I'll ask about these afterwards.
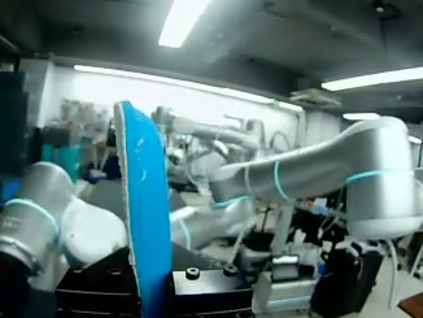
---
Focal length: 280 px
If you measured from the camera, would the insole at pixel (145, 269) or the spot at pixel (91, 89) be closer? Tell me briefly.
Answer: The insole at pixel (145, 269), by the look of it.
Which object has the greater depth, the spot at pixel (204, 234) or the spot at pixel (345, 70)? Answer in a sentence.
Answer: The spot at pixel (345, 70) is the farther one.
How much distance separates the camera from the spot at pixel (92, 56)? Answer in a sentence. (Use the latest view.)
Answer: The depth is 417 centimeters.
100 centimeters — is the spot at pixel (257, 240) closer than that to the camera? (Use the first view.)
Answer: No
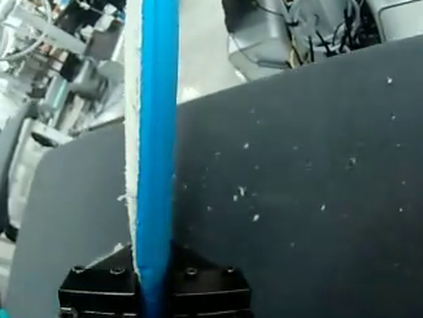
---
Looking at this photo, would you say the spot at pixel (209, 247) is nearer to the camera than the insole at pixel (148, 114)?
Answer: No
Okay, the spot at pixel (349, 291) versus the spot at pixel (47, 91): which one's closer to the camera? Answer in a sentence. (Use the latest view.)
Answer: I'd say the spot at pixel (349, 291).
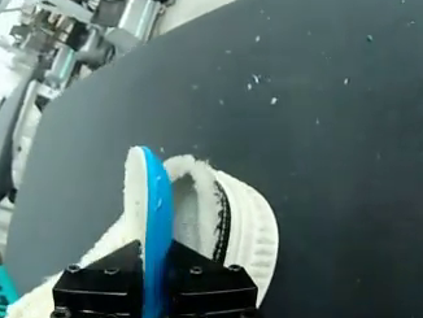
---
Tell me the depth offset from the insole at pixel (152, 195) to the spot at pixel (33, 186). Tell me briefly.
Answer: 32 centimeters.
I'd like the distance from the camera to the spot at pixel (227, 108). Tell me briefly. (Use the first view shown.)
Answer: 513 centimeters or so.
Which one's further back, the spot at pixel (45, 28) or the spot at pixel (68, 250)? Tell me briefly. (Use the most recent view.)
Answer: The spot at pixel (45, 28), by depth.
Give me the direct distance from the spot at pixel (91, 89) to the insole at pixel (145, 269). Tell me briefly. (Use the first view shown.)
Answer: Roughly 510 centimeters in a straight line.
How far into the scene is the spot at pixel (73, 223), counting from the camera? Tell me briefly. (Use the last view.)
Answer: About 28 centimeters from the camera.
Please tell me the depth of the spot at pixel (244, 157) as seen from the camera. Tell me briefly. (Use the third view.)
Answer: Approximately 17 centimeters.
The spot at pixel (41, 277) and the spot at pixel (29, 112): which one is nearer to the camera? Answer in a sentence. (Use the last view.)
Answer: The closer one is the spot at pixel (41, 277).
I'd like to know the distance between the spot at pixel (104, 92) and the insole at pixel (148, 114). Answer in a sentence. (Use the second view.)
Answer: My estimate is 220 centimeters.
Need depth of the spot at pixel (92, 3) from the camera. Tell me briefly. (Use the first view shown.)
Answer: 303 centimeters, roughly.
